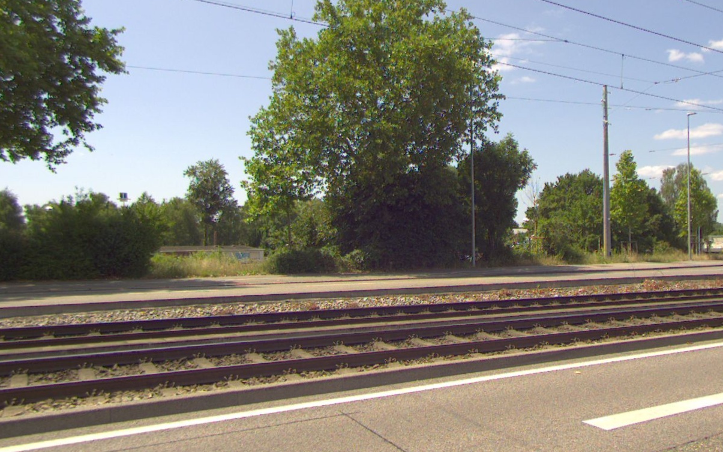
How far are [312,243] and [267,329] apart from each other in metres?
26.5

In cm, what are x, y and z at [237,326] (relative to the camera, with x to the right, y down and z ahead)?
(-200, 158, 971)

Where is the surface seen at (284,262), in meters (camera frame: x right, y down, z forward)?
(-3.52, 1.60, 27.18)

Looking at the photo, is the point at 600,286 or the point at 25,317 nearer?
the point at 25,317

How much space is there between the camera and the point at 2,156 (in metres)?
26.6

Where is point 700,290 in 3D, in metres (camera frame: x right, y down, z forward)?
(9.26, 1.69, 15.76)

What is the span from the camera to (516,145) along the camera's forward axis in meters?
35.4

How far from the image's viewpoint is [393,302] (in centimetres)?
1288

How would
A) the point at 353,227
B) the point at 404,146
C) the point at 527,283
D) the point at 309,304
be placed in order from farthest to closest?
the point at 353,227, the point at 404,146, the point at 527,283, the point at 309,304

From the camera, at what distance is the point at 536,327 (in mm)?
10258

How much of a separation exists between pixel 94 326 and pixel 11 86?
1768cm

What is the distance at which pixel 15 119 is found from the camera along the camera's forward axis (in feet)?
81.8

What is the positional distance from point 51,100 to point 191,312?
51.9 feet

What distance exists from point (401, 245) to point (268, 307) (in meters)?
18.6

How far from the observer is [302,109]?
95.1 ft

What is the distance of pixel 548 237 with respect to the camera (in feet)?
125

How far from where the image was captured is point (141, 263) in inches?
956

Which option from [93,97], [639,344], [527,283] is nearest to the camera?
[639,344]

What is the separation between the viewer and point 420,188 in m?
30.3

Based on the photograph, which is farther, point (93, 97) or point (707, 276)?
point (93, 97)

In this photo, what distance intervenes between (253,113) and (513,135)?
15.8 m

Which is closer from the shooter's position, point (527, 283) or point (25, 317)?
point (25, 317)

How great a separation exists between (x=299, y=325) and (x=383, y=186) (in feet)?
74.2
